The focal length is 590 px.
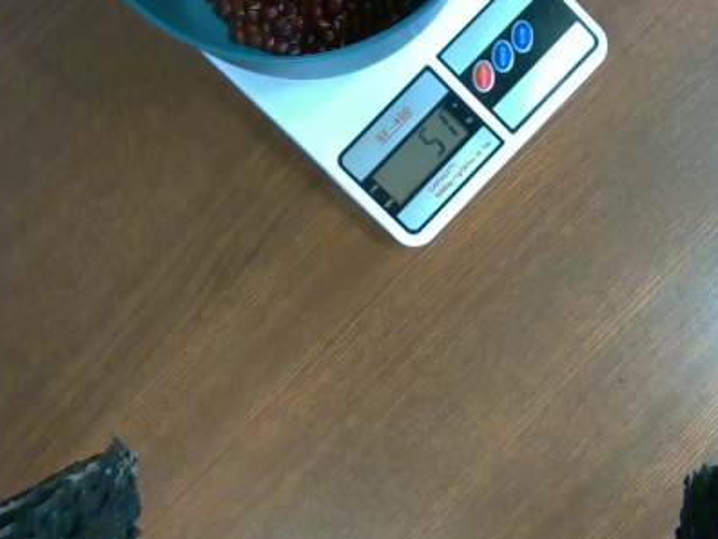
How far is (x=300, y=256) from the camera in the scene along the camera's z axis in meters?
0.32

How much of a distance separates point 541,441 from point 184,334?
0.653ft

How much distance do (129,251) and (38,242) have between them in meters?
0.05

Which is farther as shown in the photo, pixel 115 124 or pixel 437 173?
pixel 115 124

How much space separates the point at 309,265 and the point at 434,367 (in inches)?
3.39

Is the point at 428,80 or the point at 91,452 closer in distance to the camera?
the point at 428,80

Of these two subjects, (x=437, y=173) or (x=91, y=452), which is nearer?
(x=437, y=173)

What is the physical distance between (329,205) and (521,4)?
0.14 metres

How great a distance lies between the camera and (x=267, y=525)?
1.029 feet

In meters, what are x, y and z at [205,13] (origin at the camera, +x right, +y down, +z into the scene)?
(-0.071, -0.121, 0.289)

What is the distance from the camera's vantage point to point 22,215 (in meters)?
0.34

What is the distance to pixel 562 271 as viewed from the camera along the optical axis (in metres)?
0.31

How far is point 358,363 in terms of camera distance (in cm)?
31.5

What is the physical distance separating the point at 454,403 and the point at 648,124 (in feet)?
0.60

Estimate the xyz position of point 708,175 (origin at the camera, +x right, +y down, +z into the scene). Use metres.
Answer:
(0.189, -0.051, 0.302)

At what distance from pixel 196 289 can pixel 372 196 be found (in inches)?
4.25

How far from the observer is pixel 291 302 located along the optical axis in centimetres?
32.1

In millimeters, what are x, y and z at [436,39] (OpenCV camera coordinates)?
(40, -117, 299)

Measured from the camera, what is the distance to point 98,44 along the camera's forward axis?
1.125 feet

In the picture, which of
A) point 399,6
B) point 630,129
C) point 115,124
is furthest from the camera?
point 115,124

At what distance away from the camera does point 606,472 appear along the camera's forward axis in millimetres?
297

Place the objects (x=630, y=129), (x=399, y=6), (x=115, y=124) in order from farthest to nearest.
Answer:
1. (x=115, y=124)
2. (x=630, y=129)
3. (x=399, y=6)

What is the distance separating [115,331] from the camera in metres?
0.33
